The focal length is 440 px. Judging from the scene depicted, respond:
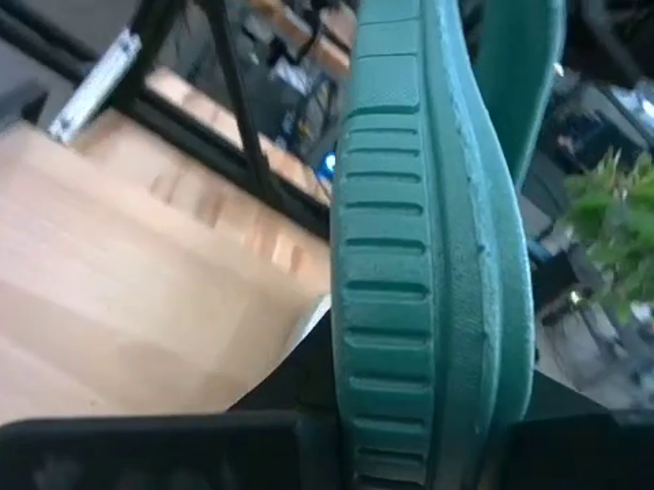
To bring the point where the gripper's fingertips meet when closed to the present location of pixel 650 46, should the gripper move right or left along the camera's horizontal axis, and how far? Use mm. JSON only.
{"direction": "right", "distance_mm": 215}

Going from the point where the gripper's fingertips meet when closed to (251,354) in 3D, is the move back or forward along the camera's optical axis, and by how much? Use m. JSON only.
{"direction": "forward", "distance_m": 0.185}

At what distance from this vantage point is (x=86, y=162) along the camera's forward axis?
31.2cm

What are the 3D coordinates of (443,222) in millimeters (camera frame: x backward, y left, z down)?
(-63, -17, -3)

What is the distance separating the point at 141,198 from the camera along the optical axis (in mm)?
323

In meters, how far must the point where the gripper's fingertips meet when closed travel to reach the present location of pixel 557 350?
4.151

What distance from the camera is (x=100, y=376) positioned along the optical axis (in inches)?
8.93

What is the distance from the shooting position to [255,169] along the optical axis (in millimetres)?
645

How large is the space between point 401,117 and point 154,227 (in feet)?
0.906

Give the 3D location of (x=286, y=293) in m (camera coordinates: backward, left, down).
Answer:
(-0.351, 0.031, 0.038)

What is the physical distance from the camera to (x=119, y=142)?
569 mm

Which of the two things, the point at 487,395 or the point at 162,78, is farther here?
the point at 162,78

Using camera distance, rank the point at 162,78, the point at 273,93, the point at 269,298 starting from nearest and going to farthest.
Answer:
1. the point at 269,298
2. the point at 162,78
3. the point at 273,93

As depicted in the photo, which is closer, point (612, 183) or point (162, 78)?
point (612, 183)

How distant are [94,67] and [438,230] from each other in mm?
663

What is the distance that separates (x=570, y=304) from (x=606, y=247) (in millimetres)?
3597

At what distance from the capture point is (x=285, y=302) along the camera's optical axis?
1.125 feet

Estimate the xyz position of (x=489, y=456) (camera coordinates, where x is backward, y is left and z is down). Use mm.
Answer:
(-59, -22, 29)

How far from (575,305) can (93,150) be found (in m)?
3.992

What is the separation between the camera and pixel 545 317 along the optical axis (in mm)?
3771

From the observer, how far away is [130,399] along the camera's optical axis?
22.8 centimetres

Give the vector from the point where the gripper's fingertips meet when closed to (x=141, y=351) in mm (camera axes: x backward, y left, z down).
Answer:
(-140, 119, 40)

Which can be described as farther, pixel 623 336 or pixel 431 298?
pixel 623 336

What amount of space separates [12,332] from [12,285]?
0.027 metres

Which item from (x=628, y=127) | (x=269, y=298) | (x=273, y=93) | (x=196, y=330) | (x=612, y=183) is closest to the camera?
(x=196, y=330)

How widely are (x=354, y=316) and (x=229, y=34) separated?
0.563 m

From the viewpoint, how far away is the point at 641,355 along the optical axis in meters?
3.171
